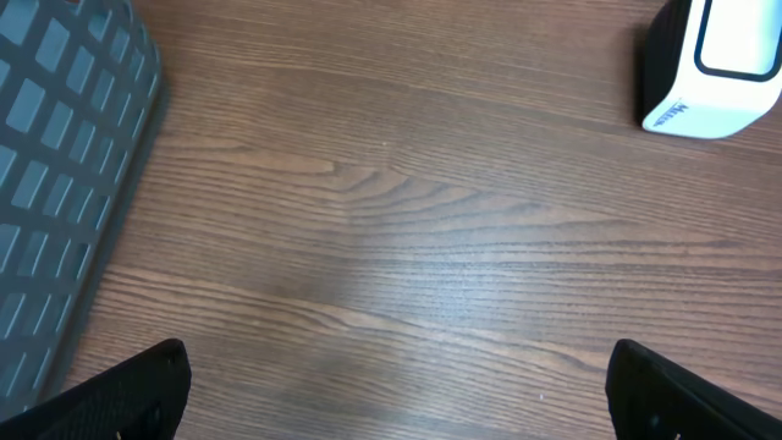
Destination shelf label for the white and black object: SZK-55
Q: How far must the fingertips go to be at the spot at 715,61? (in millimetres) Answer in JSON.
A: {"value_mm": 385}
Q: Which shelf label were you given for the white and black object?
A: The shelf label given is SZK-55.
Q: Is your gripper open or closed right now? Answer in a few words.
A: It is open.
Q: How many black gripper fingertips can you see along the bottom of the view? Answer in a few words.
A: Two fingertips.
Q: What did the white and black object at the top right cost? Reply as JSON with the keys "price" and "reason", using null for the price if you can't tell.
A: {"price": null, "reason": "I can't tell what it cost from a photo."}
